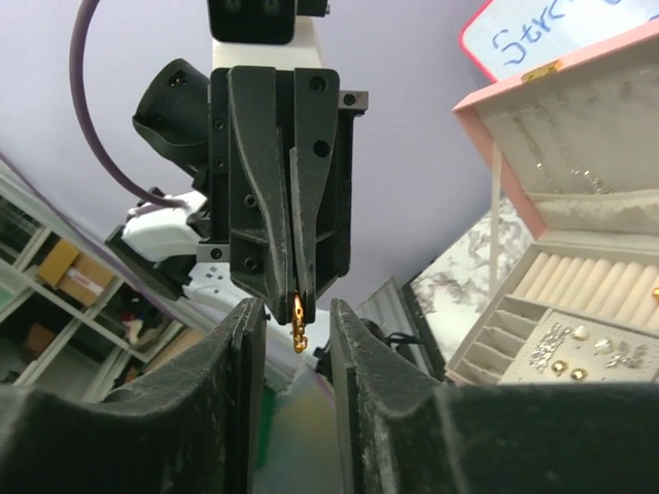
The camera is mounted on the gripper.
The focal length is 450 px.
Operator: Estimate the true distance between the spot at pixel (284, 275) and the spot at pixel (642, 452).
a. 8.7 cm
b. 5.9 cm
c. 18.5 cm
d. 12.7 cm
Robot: d
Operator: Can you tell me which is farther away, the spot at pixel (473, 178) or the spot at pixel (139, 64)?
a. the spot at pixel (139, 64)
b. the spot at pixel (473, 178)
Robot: b
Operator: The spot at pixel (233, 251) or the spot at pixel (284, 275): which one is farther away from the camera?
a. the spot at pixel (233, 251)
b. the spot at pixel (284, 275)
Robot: a
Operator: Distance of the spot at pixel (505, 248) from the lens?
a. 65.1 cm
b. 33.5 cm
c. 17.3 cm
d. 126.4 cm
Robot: a
